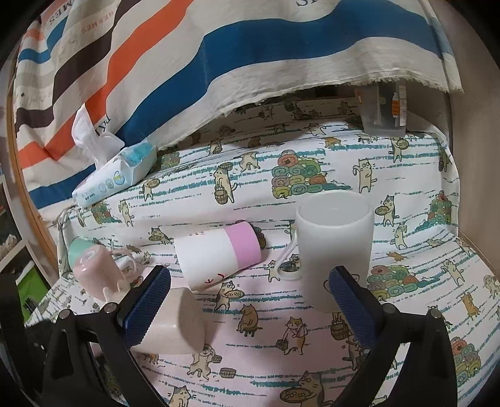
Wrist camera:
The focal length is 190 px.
**Distance from camera: which is greater, the striped cloth at (219, 56) or the pink mug at (98, 272)?**
The pink mug is farther.

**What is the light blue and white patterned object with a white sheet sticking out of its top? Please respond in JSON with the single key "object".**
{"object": "pack of tissues"}

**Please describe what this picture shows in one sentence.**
A black two-fingered gripper with blue pads reaches toward several cups and mugs lying on a white cloth printed with cartoon cats, with a pack of tissues and a striped cloth behind them.

**So how far is the striped cloth at (219, 56) from the frosted white cup at (334, 247)?**
Roughly 23.8 cm in a straight line.

**For a two-finger grasp, how wide is the white-and-pink cup at (219, 257)?**
6.7 cm or so.

